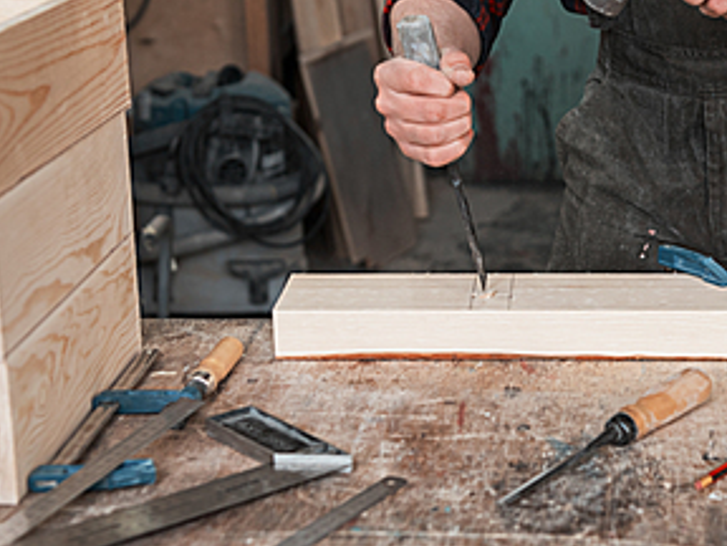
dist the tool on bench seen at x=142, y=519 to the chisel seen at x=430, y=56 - 1.7 ft.
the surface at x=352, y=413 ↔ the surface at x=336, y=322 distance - 0.4 ft.
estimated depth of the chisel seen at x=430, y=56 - 5.7 ft.
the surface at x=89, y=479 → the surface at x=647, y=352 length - 1.8 ft.
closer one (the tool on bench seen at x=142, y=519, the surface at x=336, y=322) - The tool on bench seen at x=142, y=519.
